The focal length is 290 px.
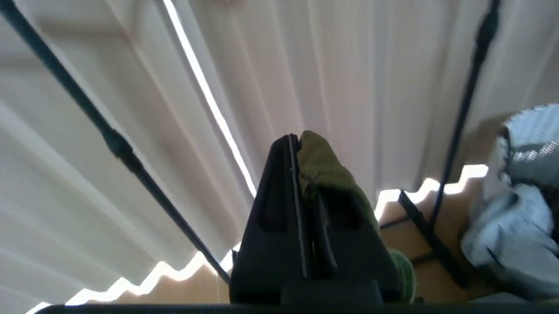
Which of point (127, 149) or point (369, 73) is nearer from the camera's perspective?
point (127, 149)

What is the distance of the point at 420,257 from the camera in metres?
1.033

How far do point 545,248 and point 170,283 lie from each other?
1.230m

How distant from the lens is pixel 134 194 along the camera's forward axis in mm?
866

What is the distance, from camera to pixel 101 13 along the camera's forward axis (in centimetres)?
55.7

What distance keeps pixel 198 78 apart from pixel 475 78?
610mm

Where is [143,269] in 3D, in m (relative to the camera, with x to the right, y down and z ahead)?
(-0.565, 0.473, 1.192)

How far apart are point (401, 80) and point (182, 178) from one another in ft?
2.320

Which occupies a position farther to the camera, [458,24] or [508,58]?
[508,58]

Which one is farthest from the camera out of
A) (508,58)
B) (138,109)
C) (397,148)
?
(397,148)

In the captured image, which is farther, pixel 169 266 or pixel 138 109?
pixel 169 266

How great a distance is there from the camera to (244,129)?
0.777 meters

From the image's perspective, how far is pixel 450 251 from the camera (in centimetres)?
102.6

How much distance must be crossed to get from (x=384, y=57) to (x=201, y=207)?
0.731 m

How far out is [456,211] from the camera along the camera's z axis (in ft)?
3.710

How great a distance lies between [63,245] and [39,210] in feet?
0.599

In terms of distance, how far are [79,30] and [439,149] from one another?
3.656 ft

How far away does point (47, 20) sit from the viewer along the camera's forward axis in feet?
1.640

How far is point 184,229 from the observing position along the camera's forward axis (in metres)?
0.722

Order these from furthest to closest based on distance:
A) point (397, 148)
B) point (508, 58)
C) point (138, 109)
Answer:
point (397, 148), point (508, 58), point (138, 109)

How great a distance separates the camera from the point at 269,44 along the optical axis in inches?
25.56

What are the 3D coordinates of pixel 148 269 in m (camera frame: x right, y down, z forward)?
(-0.557, 0.485, 1.224)

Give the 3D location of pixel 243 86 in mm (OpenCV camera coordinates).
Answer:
(-87, -176, 719)
